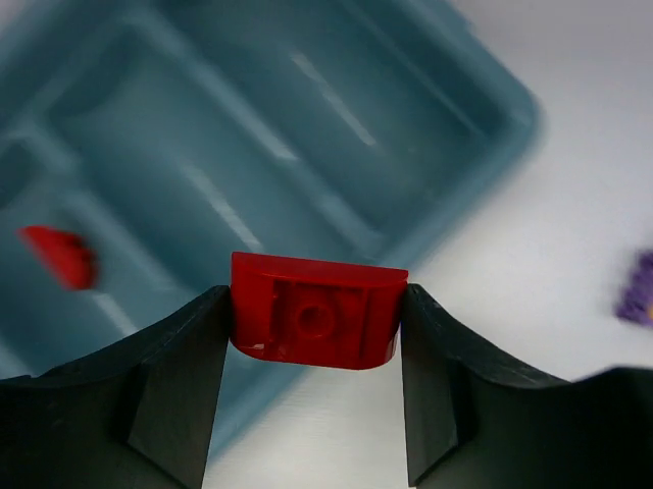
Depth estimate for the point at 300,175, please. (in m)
around 0.275 m
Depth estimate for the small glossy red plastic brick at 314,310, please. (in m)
around 0.126 m
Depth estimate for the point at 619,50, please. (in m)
around 0.334 m
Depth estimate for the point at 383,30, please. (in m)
around 0.280 m
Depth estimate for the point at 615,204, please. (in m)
around 0.336 m
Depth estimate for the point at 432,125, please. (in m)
around 0.304 m
